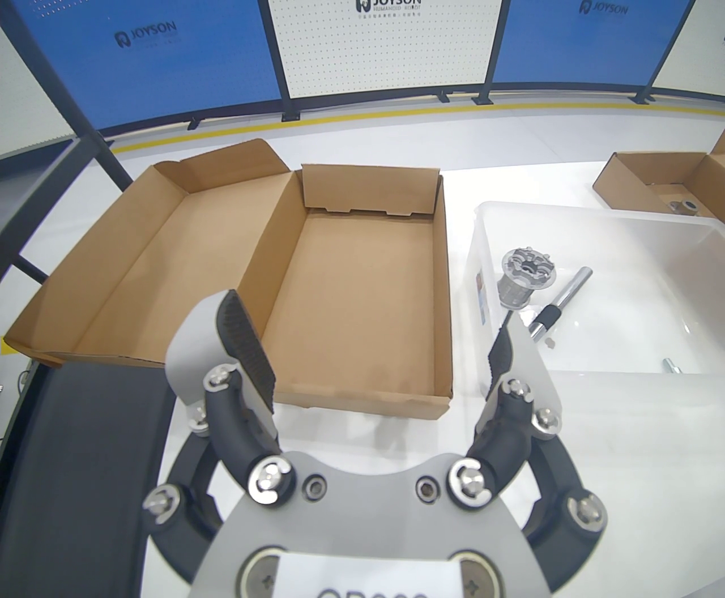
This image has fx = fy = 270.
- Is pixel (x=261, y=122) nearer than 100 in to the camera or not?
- yes
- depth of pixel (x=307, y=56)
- about 55.2 in
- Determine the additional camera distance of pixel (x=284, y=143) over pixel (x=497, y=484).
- about 57.7 in
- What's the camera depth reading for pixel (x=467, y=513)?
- about 2.3 in
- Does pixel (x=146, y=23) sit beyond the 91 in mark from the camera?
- no
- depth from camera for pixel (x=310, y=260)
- about 15.2 in
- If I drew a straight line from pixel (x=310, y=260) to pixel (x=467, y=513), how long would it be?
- about 14.1 in
